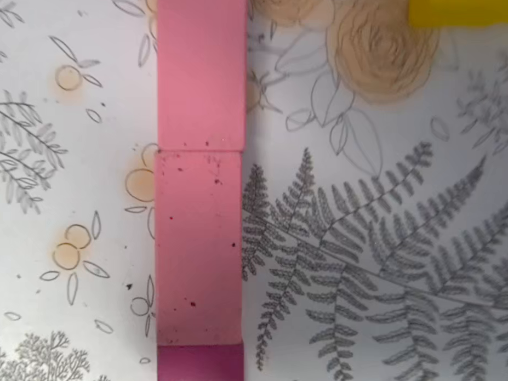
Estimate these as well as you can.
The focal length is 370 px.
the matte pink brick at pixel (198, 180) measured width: 0.028m
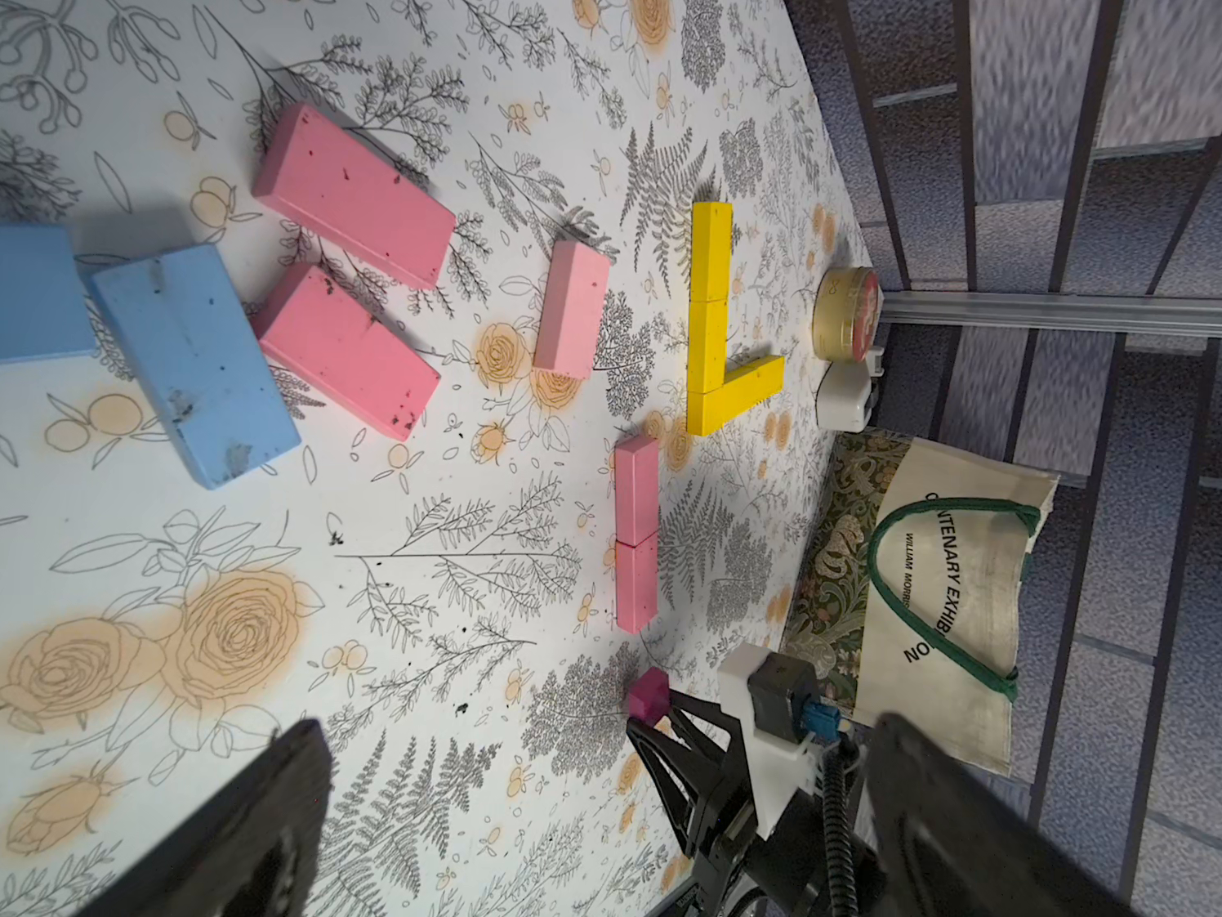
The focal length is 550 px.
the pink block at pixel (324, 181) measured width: 0.031m
